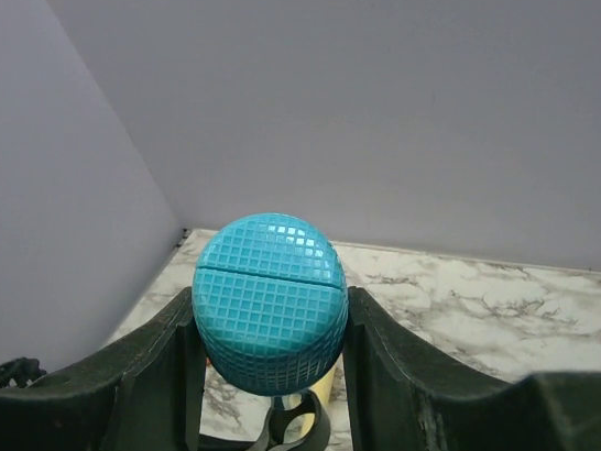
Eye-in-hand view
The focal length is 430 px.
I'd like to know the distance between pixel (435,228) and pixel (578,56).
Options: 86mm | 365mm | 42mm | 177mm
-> 365mm
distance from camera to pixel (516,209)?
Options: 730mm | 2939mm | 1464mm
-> 730mm
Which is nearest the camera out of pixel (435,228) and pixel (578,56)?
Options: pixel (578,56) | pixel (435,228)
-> pixel (578,56)
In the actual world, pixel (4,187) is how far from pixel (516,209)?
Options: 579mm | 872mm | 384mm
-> 872mm
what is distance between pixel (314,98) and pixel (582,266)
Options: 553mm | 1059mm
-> 553mm
